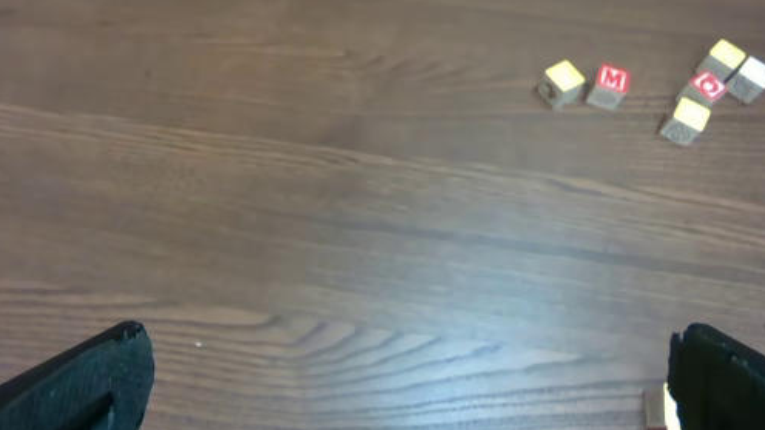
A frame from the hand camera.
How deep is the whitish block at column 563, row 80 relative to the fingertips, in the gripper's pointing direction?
412 mm
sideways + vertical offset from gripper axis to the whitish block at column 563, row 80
155 mm to the right, then 63 mm down
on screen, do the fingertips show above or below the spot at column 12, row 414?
above
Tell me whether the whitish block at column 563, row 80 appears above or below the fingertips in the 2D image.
above
